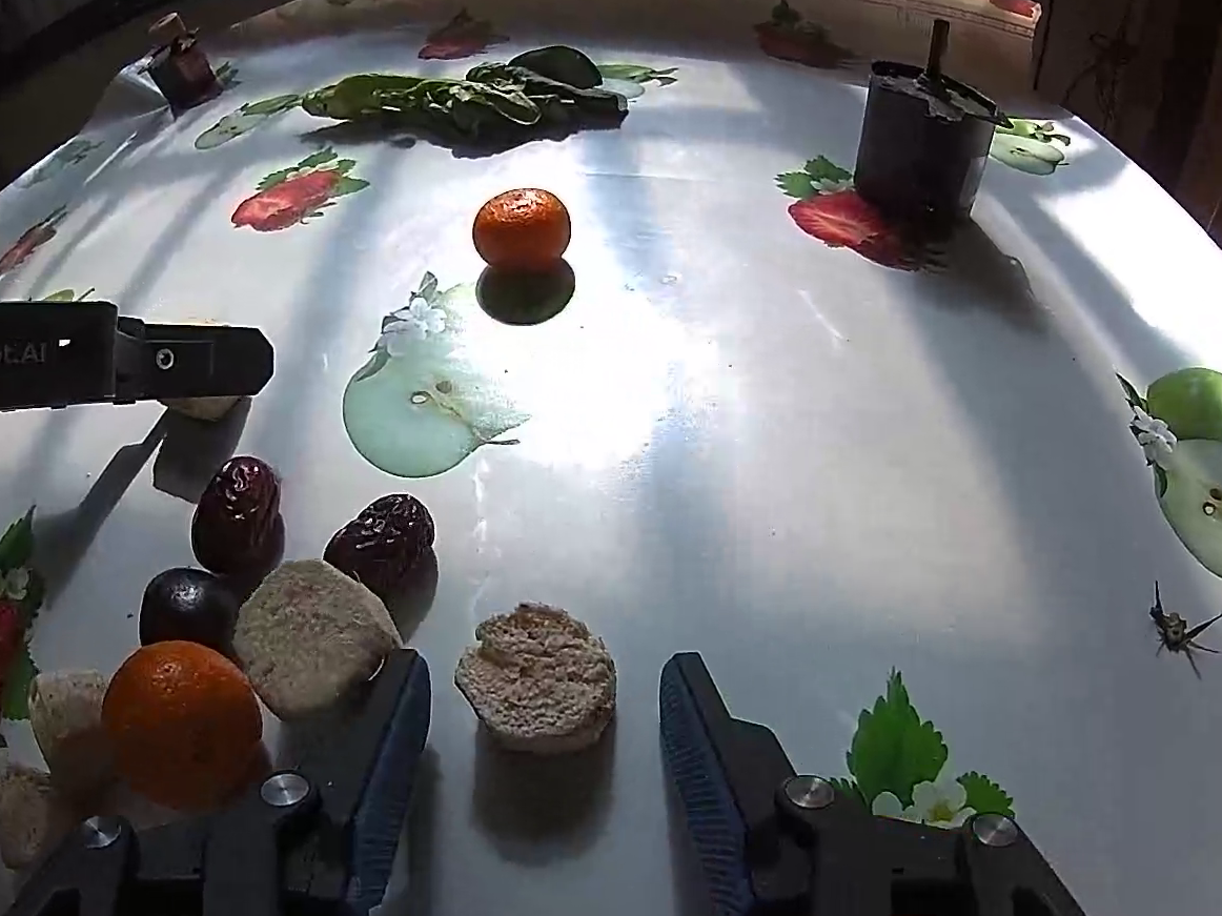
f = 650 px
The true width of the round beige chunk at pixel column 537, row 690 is 1 inch.
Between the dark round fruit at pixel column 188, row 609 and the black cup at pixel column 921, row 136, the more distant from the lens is the black cup.
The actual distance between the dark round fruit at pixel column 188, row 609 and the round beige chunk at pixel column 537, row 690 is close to 3 inches.
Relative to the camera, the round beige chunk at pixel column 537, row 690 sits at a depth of 4 inches.
